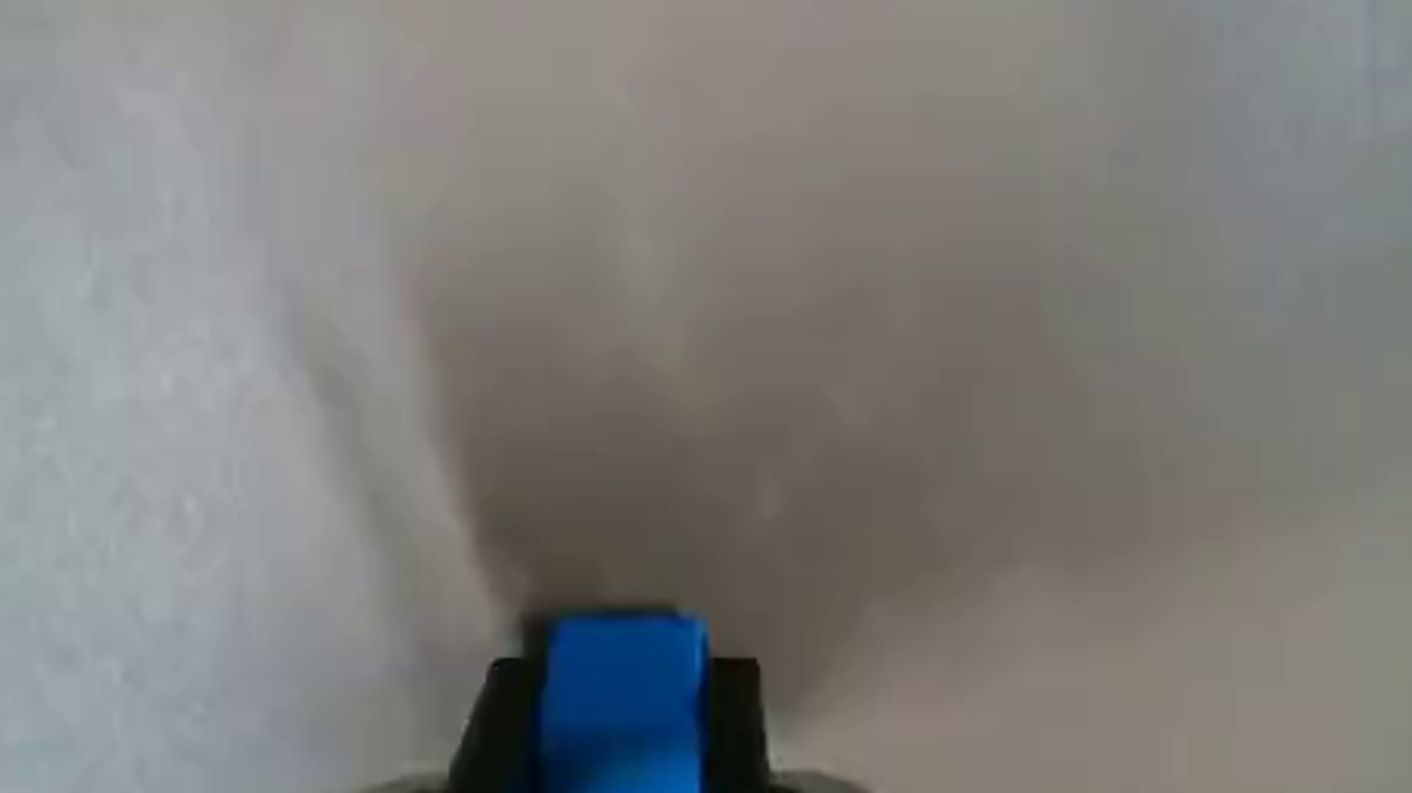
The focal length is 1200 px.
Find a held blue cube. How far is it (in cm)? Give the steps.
Pixel: (622, 717)
Edge pixels: (533, 725), (702, 730)
Size in pixels = sqrt((702 - 533)^2 + (730 - 725)^2) = 169 px
True size ≈ 1.9 cm
Depth = focal length * true size / size in pixels = 1200 * 1.9 / 169 = 13.5 cm
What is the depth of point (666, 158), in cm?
14.2
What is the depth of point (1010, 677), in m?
0.16
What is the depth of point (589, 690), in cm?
13.9
